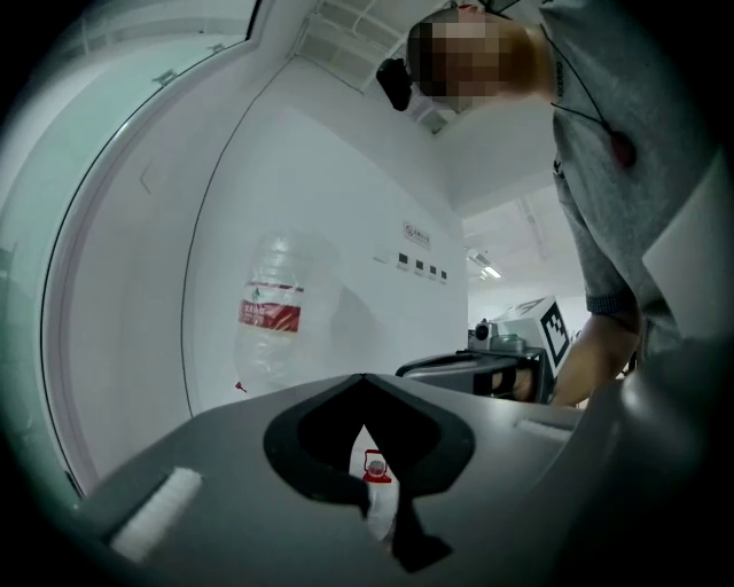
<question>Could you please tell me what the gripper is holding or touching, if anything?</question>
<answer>Something whitish with a red part shows between the jaws, but it isn't clear whether they are gripping it.</answer>
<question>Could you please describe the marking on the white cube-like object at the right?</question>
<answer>A blocky black-and-white pattern</answer>
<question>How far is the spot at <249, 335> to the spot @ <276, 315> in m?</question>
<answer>0.083</answer>
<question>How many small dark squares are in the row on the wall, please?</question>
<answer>Four</answer>
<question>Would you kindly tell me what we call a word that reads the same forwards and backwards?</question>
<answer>A palindrome</answer>
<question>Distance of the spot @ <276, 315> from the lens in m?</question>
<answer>0.348</answer>
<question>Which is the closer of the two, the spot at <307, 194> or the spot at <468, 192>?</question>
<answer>spot at <307, 194></answer>
